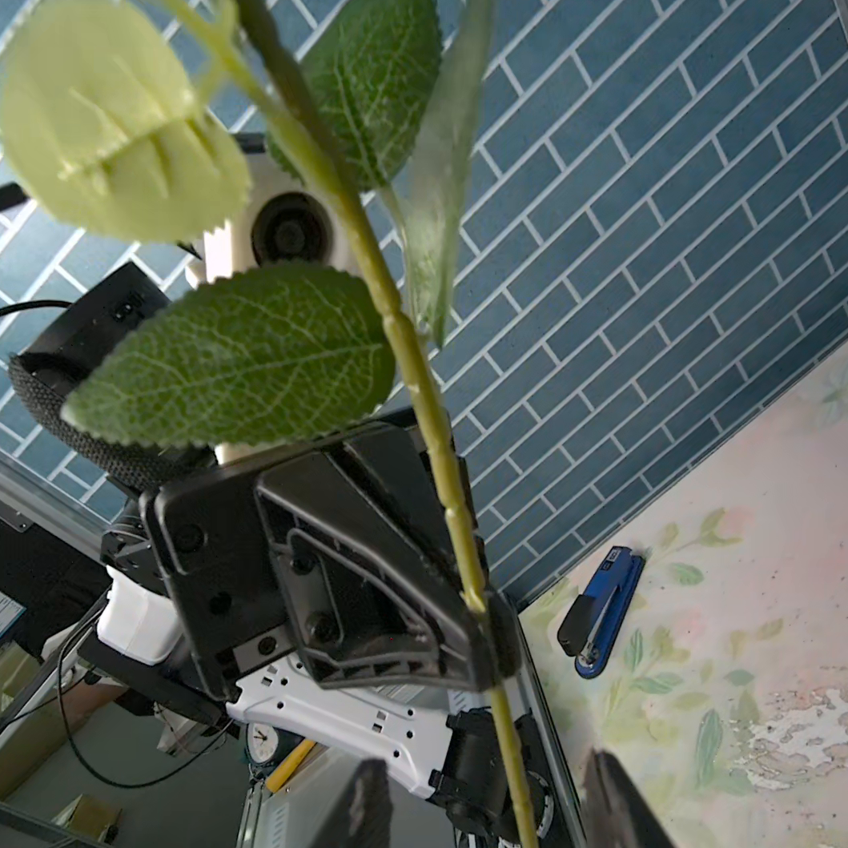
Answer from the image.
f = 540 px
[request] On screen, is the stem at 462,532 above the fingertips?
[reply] Yes.
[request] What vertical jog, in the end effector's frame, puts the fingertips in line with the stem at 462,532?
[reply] Up 2.8 cm.
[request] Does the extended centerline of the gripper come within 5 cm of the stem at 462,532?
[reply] Yes
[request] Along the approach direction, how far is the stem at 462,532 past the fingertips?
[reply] 3.1 cm.
